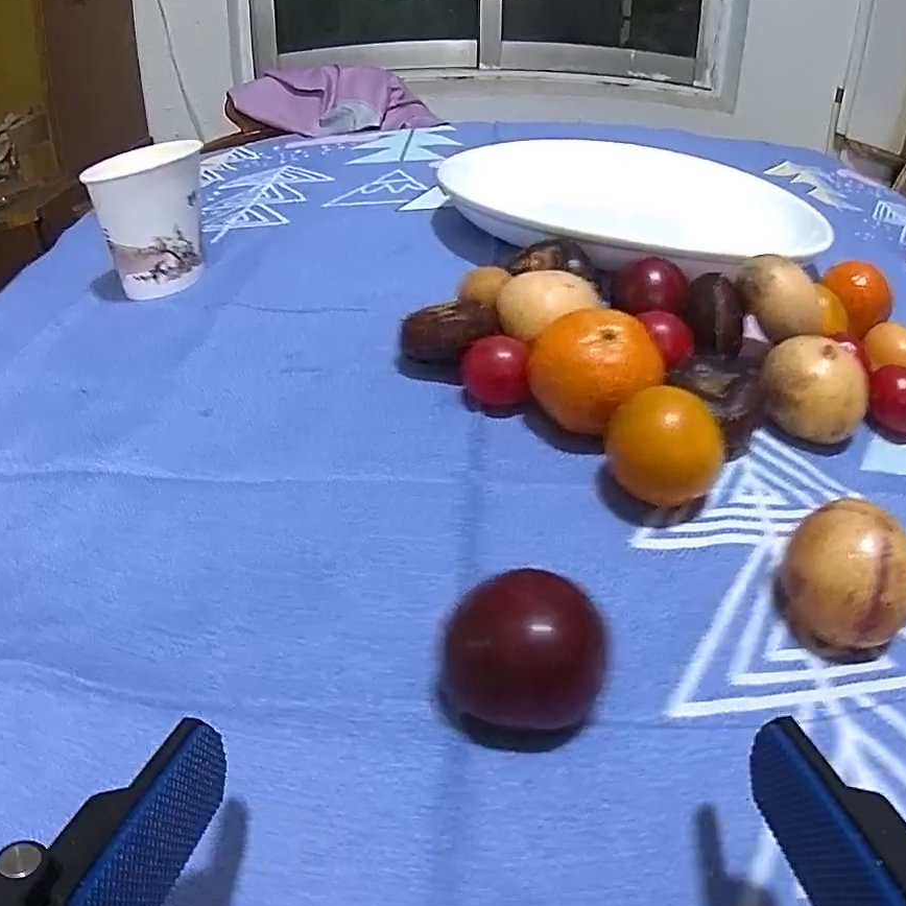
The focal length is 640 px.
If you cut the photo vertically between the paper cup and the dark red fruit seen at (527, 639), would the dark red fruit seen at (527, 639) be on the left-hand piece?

no

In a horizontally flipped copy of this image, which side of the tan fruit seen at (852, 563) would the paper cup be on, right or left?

right

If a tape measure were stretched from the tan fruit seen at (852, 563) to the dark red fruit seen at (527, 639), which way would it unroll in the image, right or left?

left

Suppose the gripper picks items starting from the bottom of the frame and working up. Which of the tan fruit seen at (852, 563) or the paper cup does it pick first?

the tan fruit

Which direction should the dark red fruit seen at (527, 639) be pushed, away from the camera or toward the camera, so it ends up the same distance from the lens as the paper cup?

away from the camera

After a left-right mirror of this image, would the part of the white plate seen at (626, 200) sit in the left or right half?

left

